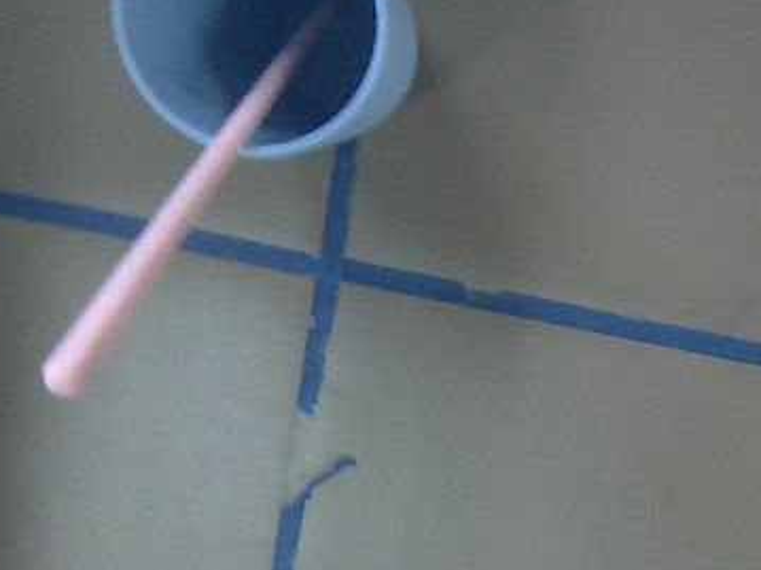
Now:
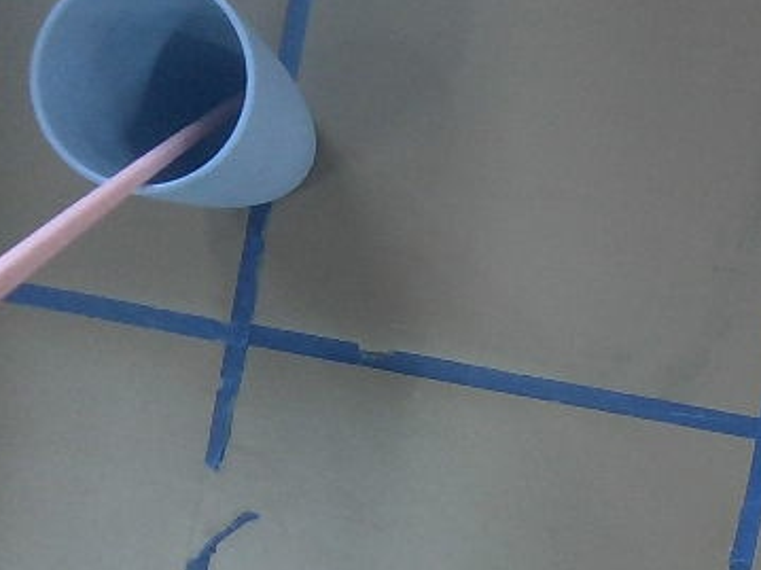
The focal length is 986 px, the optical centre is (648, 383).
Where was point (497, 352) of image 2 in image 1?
[615, 294]
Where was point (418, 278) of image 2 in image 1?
[529, 210]
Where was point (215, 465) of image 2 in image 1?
[308, 407]
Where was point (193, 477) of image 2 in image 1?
[285, 420]
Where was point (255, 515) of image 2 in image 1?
[353, 461]
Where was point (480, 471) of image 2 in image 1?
[594, 420]
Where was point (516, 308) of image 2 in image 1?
[637, 246]
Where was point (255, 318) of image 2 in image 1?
[348, 252]
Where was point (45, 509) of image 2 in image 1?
[125, 450]
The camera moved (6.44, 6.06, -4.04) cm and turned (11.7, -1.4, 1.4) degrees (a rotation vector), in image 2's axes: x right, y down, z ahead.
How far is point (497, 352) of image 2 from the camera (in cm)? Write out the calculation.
In image 1: (615, 294)
Lens distortion: small
Without the rotation = (615, 294) rotated by (-11.7, 1.4, -1.4) degrees = (639, 497)
Shift in y = 497 − 352 = 145 px
Pixels from centre = 497 − 383 = 114 px
Depth = (focal length × move down − pixels from centre × move ahead) ÷ shift = (986 × 6.06 − 114 × (-4.04)) ÷ 145 = (5975.16 − (-460.56)) ÷ 145 = 6435.72 ÷ 145 = 44.4 cm
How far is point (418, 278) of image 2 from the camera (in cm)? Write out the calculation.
In image 1: (529, 210)
Lens distortion: small
Without the rotation = (529, 210) rotated by (-11.7, 1.4, -1.4) degrees = (553, 416)
Shift in y = 416 − 278 = 138 px
Pixels from centre = 416 − 383 = 33 px
Depth = (focal length × move down − pixels from centre × move ahead) ÷ shift = (986 × 6.06 − 33 × (-4.04)) ÷ 138 = (5975.16 − (-133.32)) ÷ 138 = 6108.48 ÷ 138 = 44.3 cm
